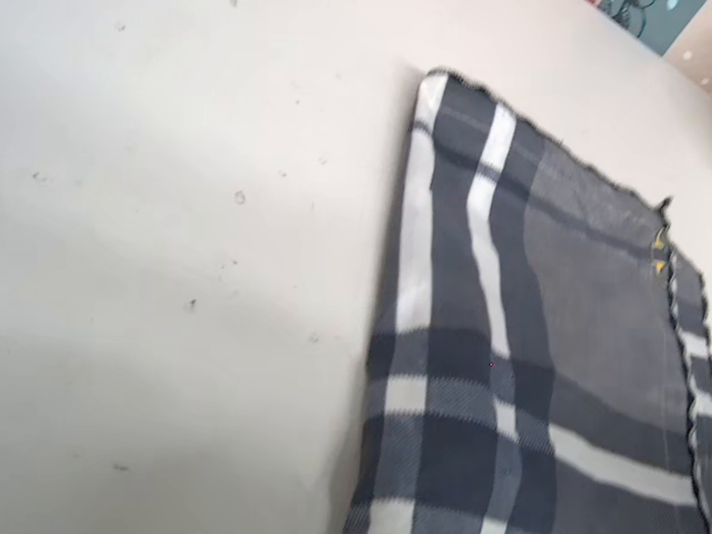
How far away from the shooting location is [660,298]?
33.1cm

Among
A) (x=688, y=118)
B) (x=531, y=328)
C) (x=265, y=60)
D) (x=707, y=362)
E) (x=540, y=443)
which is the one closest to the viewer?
(x=540, y=443)

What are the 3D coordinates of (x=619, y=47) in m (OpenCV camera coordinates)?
(0.233, -0.183, 0.495)

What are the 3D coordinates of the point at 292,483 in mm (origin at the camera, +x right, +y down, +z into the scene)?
(-17, 64, 209)

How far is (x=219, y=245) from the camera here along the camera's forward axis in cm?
23.9

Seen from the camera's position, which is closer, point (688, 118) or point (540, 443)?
point (540, 443)

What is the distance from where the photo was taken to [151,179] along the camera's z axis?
241mm

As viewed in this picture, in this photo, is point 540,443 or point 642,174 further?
point 642,174

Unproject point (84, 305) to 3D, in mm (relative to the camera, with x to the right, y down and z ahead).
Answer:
(-79, 10, 211)

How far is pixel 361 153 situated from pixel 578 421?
0.152 metres

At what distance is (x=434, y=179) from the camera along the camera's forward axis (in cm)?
29.1

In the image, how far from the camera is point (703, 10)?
1.666 feet

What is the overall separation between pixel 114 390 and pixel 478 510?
0.121 meters

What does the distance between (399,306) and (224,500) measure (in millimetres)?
89

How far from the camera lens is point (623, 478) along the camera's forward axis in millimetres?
254

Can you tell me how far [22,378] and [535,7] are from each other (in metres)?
0.412

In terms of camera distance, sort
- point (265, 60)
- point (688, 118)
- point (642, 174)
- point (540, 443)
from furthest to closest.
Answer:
point (688, 118) → point (642, 174) → point (265, 60) → point (540, 443)

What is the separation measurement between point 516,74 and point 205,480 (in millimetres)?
305

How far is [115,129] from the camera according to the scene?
245mm

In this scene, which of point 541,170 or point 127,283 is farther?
point 541,170

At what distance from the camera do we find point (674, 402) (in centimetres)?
29.1

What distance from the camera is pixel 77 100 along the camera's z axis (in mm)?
244

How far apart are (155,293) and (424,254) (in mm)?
104
